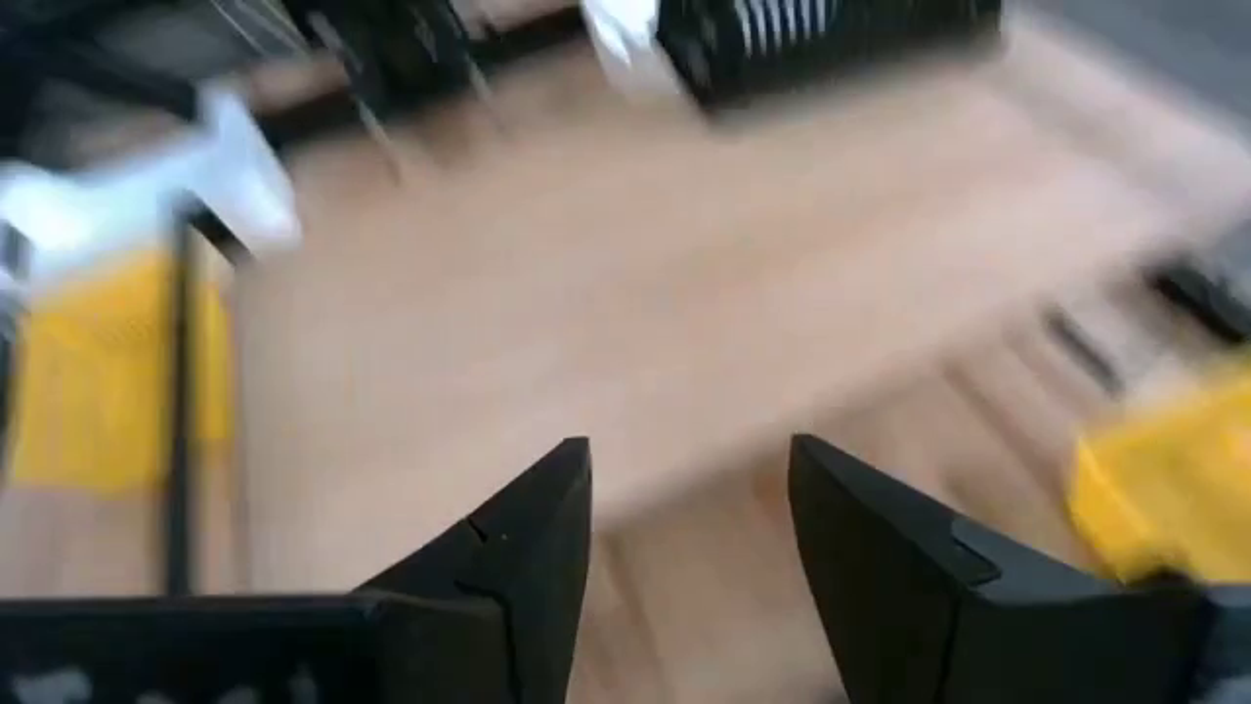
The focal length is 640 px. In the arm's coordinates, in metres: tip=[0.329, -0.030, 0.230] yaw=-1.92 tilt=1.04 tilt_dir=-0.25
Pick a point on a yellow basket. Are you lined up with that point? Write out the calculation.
Yellow basket: pixel (1162, 485)
Where the gripper would land if lowered straight down: (727, 616)
Error right in the picture ~ 0.222 m
Error up in the picture ~ 0.095 m
Picture right, in the arm's axes = (cos(yaw), sin(yaw)) = (cos(-1.92), sin(-1.92)) = (-0.342, -0.940)
Picture up, in the arm's axes = (-sin(yaw), cos(yaw)) = (0.940, -0.342)
Move = error right * picture right + error up * picture up = 0.222 * (-0.342, -0.940) + 0.095 * (0.940, -0.342) = (0.013, -0.241) m
New position = tip + move = (0.329, -0.030) + (0.013, -0.241) = (0.342, -0.271) m
Distance to move = sqrt(0.013**2 + (-0.241)**2) = 0.241 m
Lined up (within 0.02 m)? 0.241 >= 0.02, so no
